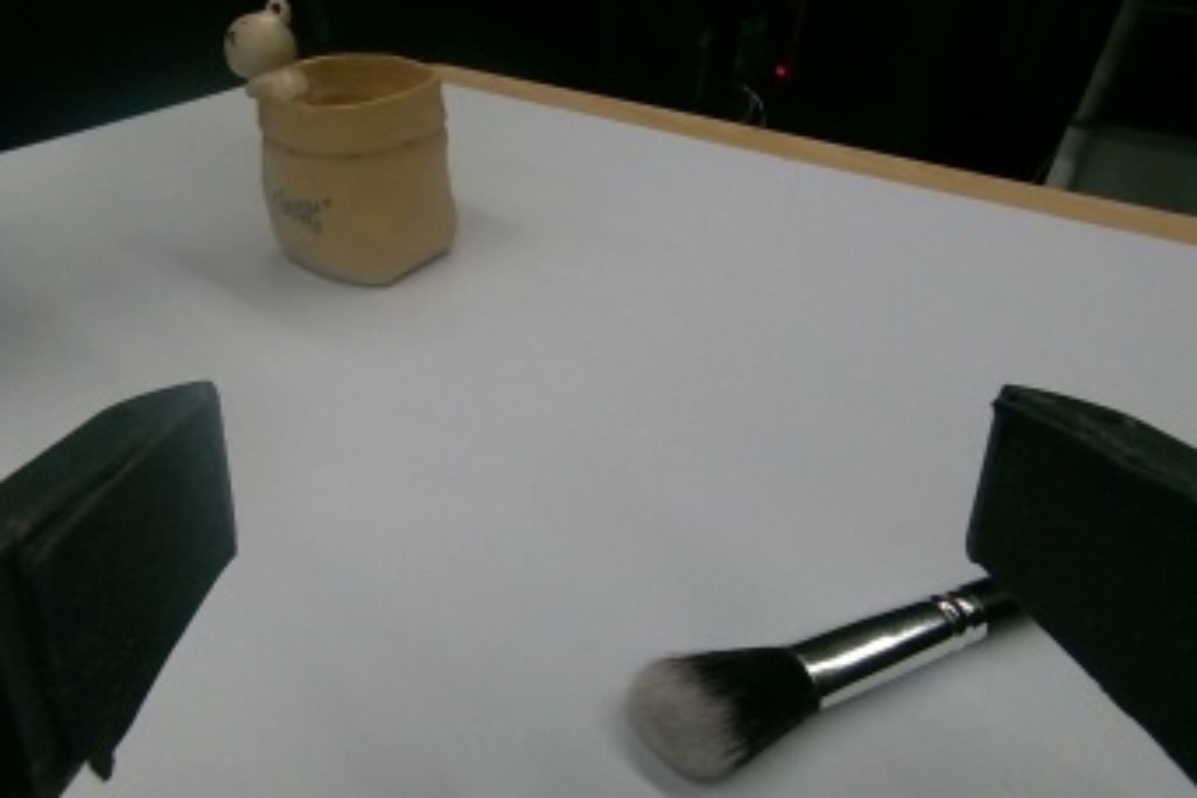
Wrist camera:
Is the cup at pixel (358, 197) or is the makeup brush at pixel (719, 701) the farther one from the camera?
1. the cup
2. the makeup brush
1

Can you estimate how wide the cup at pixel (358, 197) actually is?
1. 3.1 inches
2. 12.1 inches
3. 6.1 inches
1

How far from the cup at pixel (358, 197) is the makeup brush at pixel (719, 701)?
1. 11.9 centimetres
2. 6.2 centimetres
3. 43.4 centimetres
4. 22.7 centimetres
4

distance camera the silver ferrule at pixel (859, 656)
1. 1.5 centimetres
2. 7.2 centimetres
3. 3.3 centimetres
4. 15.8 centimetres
4

